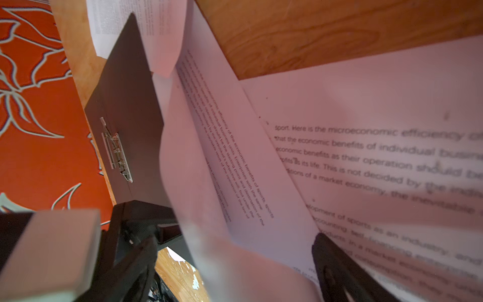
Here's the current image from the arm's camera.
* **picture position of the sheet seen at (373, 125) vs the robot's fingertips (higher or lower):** higher
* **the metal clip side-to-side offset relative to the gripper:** left 27 centimetres
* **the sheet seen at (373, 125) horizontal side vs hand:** right
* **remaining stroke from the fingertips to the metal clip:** 28 centimetres
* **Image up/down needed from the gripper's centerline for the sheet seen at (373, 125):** up
